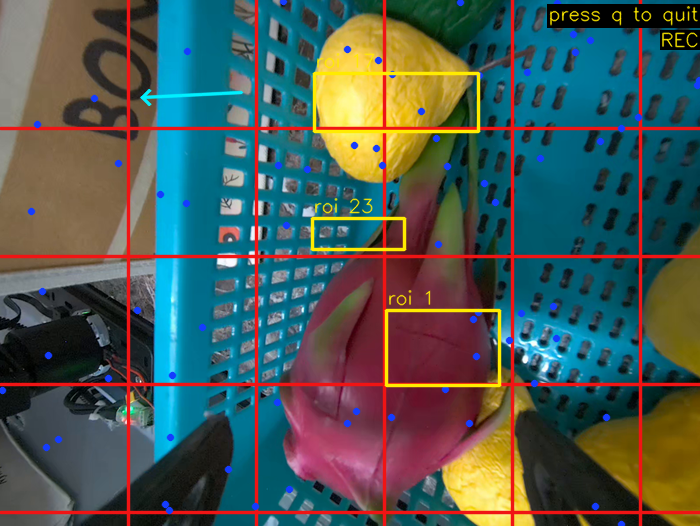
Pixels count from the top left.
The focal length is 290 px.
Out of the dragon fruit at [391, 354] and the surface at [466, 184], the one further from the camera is the surface at [466, 184].
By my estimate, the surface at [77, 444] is 48 cm from the camera.
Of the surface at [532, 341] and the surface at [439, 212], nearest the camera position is the surface at [439, 212].
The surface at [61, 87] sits 11 cm from the camera.
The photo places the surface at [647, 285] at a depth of 12 cm.
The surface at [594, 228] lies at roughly 13 cm from the camera.
